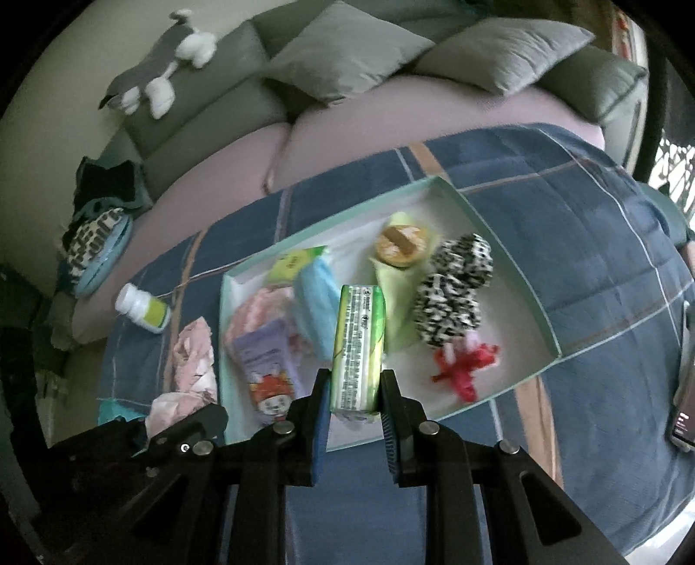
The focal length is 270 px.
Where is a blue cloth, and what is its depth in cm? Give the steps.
Position in the image: (315, 300)
Edge pixels: (316, 258), (316, 356)
Apparent size = 356 − 258 = 98 px
Actual size ≈ 7.3 cm
Depth = focal length × actual size ÷ apparent size = 270 × 7.3 ÷ 98 = 20.1 cm
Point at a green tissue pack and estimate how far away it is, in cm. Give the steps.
Position in the image: (359, 343)
Edge pixels: (352, 419), (365, 285)
Apparent size = √((365 − 352)² + (419 − 285)²) = 135 px
Actual size ≈ 6.5 cm
Depth = focal length × actual size ÷ apparent size = 270 × 6.5 ÷ 135 = 13.0 cm
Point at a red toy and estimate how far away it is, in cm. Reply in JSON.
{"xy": [465, 370], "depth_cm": 16.9}
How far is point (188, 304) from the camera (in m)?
0.369
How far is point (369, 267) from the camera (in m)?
0.272
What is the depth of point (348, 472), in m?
0.188
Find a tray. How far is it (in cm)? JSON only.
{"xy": [543, 322], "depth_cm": 16.4}
